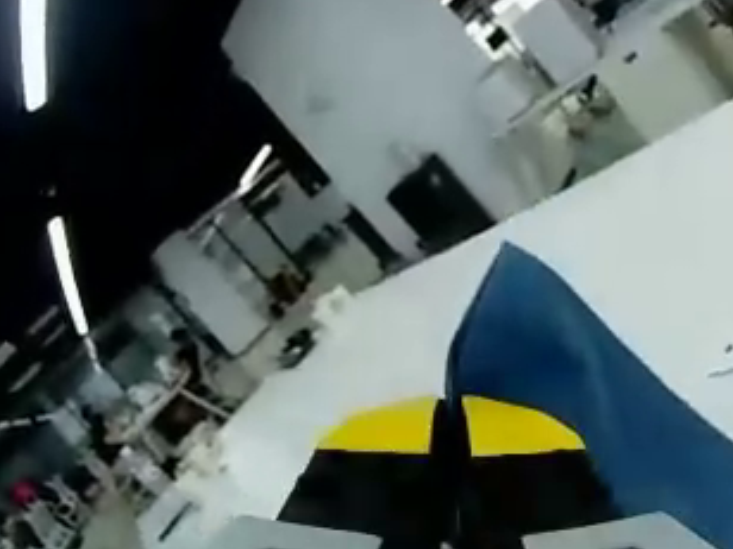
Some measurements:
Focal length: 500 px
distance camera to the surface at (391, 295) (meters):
1.48
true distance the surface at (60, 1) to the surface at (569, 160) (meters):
3.43
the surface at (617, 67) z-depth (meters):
1.91
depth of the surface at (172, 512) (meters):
1.32
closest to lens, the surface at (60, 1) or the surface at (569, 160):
surface at (60, 1)
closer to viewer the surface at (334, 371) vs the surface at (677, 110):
surface at (334, 371)
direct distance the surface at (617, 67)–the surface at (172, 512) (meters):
2.44
